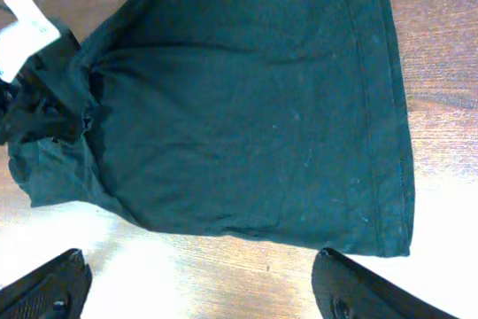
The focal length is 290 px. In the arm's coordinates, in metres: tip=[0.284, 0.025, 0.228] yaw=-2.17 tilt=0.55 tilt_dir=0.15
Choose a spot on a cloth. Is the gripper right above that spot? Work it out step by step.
Cloth: at (243, 144)
Spot straight below the gripper: (284, 183)
Offset right in the picture ≈ -0.045 m
Offset up in the picture ≈ 0.042 m
Picture right, in the arm's axes = (cos(yaw), sin(yaw)) = (cos(-2.17), sin(-2.17)) = (-0.564, -0.826)
Picture up, in the arm's axes = (-sin(yaw), cos(yaw)) = (0.826, -0.564)
Move = offset right · picture right + offset up · picture up = -0.045 · (-0.564, -0.826) + 0.042 · (0.826, -0.564) = (0.060, 0.013) m
New position = tip + move = (0.284, 0.025) + (0.060, 0.013) = (0.344, 0.038) m
Distance to move = √(0.060² + 0.013²) = 0.061 m
Lined up (within 0.02 m)? 0.061 ≥ 0.02, so no
